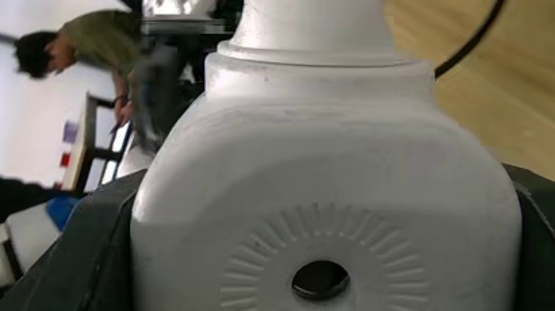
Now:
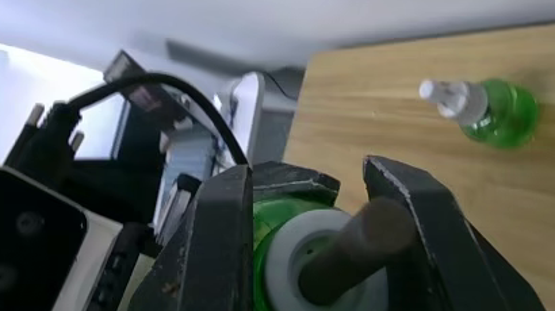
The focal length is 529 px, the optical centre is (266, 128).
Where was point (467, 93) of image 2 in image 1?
out of view
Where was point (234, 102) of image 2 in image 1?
out of view
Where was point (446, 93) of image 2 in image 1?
out of view
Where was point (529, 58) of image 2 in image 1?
out of view
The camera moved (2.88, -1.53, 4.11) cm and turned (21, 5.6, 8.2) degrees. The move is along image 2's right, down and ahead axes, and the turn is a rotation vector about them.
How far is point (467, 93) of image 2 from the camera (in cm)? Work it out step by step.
Match in image 1: out of view, so can't triangulate
Depth ≈ 34.2 cm
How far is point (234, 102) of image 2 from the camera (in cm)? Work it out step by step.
Match in image 1: out of view, so can't triangulate
Depth ≈ 100.3 cm
